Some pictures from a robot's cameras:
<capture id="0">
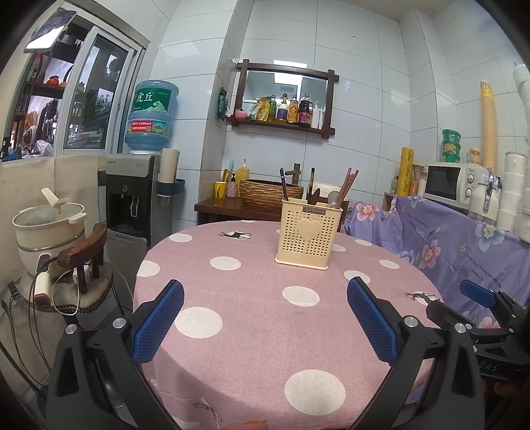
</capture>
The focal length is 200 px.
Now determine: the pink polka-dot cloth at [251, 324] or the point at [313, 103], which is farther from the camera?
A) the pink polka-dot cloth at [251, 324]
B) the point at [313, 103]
B

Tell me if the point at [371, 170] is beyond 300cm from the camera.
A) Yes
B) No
B

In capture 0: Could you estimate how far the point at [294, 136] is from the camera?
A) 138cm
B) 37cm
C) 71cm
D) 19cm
A

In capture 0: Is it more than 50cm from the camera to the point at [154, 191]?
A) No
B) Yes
B

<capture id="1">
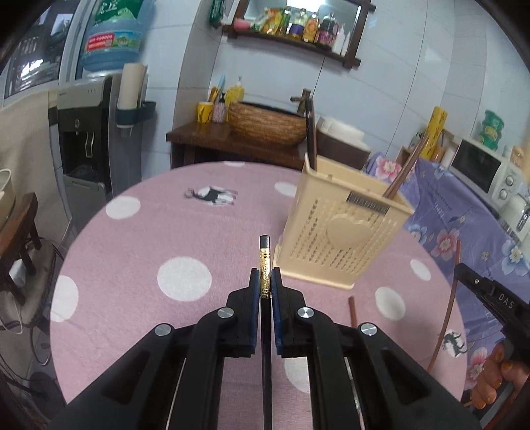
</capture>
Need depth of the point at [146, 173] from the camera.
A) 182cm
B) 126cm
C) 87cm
C

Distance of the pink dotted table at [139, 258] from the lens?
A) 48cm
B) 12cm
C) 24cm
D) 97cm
C

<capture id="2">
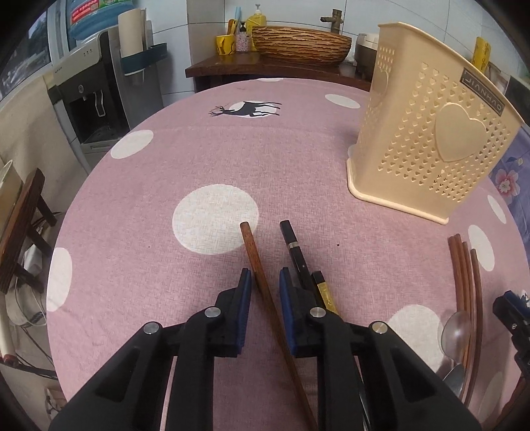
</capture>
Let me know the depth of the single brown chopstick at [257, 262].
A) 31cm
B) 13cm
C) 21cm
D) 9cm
B

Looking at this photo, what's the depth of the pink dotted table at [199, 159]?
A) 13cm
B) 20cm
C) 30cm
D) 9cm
B

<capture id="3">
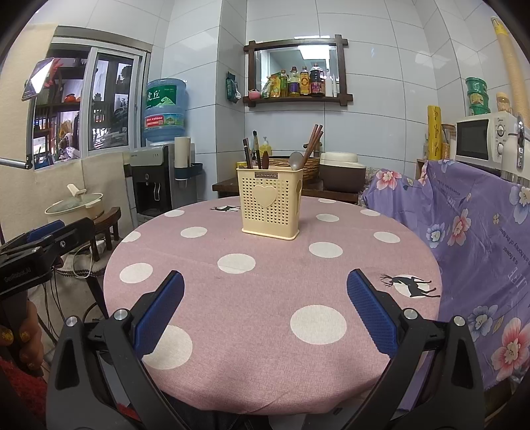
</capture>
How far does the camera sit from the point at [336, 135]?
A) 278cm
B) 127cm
B

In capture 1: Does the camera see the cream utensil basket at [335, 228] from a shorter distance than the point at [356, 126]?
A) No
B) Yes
B

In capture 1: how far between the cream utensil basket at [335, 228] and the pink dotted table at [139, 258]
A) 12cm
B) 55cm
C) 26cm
C

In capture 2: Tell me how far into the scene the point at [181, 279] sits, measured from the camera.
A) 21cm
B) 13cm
B

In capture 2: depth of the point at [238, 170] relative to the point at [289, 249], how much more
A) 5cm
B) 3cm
A

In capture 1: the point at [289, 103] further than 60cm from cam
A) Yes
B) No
A

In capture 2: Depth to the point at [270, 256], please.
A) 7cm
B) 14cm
B

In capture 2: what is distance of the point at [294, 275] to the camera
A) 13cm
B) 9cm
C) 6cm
A

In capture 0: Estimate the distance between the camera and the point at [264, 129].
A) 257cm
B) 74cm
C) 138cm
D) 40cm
C

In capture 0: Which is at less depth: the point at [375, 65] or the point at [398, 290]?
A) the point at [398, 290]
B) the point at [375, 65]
A

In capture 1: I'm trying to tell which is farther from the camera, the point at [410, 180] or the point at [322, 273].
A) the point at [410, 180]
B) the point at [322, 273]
A

